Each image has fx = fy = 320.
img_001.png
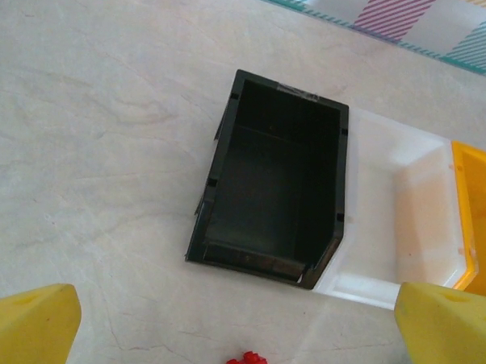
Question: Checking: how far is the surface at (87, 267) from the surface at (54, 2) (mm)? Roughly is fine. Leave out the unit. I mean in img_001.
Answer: 325

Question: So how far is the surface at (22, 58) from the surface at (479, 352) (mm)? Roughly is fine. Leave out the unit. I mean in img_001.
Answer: 430

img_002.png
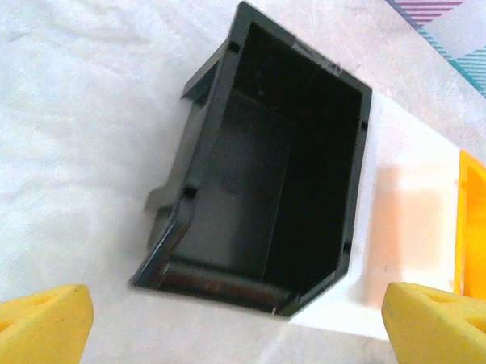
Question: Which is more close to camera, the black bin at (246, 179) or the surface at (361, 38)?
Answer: black bin at (246, 179)

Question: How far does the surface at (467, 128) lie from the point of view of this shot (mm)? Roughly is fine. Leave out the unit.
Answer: 469

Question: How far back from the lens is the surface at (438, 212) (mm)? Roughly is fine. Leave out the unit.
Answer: 285

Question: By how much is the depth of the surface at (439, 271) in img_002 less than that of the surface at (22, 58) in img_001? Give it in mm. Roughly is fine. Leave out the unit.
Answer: 66

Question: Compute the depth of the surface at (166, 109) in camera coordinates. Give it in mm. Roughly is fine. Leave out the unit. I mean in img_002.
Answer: 240

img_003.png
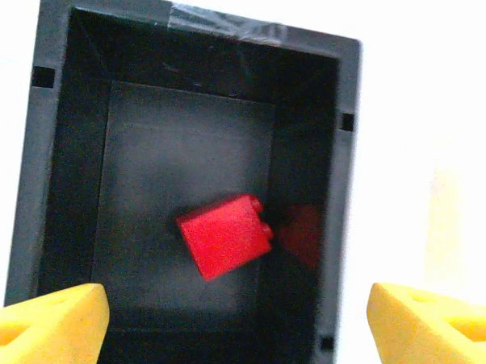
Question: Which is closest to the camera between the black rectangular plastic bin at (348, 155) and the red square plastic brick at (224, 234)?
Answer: black rectangular plastic bin

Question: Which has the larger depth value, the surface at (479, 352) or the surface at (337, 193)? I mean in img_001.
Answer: surface at (337, 193)

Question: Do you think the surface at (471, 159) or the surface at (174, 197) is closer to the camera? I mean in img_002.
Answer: surface at (174, 197)

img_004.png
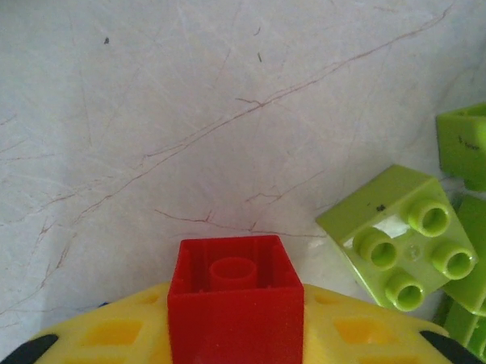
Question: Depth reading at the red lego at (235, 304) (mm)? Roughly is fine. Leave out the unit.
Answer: 72

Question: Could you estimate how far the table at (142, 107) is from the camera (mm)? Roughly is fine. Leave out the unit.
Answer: 90

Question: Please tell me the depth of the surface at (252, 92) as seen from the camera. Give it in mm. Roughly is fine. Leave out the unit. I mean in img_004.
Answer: 92

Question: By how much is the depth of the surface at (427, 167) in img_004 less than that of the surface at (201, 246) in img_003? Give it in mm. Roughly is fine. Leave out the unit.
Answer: 52

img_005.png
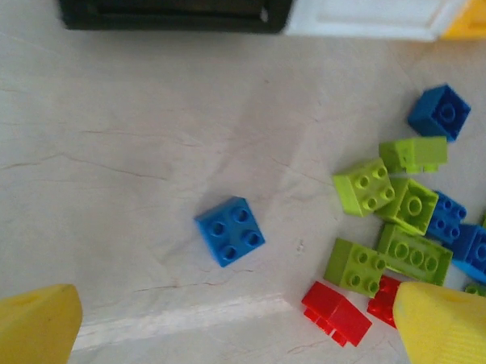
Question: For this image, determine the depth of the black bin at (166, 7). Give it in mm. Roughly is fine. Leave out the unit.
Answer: 158

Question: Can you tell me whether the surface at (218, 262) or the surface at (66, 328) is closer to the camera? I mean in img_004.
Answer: surface at (66, 328)

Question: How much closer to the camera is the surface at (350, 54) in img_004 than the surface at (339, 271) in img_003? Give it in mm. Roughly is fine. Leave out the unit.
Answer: 34

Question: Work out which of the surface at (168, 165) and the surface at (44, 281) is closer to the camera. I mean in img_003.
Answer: surface at (44, 281)

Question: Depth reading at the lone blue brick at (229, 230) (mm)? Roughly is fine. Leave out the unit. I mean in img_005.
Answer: 185

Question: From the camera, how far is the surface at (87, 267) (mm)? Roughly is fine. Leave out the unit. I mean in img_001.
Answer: 276

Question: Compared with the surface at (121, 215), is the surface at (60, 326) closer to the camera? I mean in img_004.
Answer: yes

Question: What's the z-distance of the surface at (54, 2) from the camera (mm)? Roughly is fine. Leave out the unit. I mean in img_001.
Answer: 374

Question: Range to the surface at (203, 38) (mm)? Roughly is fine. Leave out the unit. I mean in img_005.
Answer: 200

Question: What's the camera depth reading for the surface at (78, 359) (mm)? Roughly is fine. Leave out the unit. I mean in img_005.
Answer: 178

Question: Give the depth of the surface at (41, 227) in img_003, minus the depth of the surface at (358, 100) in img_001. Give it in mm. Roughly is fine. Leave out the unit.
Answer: -338

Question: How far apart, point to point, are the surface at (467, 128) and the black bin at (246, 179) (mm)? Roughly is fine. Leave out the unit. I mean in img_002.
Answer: 394

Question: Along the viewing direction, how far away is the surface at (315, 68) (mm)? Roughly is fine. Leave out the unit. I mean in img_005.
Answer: 227

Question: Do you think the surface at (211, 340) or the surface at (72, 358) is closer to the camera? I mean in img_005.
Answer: surface at (72, 358)

